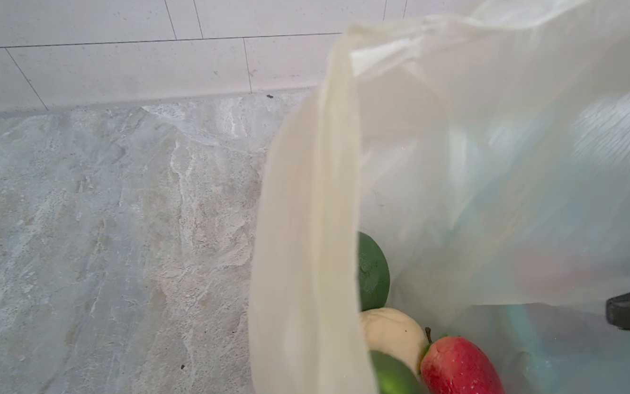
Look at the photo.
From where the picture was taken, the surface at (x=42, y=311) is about 32 centimeters away.
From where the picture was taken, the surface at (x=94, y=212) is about 39 centimeters away.
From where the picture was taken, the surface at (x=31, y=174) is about 42 centimeters away.
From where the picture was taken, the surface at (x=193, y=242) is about 36 centimeters away.
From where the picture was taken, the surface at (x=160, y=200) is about 40 centimeters away.
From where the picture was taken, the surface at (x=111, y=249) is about 36 centimeters away.
